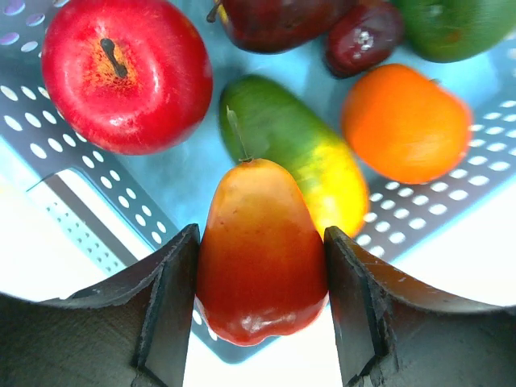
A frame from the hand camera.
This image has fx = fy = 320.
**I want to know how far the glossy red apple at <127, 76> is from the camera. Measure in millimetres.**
138 millimetres.

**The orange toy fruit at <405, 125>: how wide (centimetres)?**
7.6 centimetres.

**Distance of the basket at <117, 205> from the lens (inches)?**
7.0 inches.

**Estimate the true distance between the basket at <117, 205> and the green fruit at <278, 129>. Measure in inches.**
4.0 inches.

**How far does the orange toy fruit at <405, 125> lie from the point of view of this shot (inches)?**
6.8 inches.

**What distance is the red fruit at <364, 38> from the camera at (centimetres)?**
17.5 centimetres.

